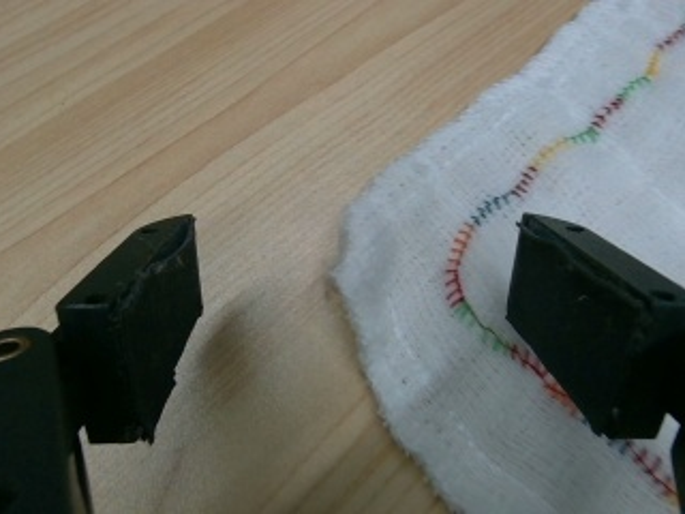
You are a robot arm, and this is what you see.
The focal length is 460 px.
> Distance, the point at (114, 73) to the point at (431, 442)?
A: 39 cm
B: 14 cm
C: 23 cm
B
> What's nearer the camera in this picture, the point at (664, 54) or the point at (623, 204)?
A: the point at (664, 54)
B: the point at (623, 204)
B
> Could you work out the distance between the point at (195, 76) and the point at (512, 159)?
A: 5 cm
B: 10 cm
B
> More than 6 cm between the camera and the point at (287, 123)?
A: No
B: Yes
B
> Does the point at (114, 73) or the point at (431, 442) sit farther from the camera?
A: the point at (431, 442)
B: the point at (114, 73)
B
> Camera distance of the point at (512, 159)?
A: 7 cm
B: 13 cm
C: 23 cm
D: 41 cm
B
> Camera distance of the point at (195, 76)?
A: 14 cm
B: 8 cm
A
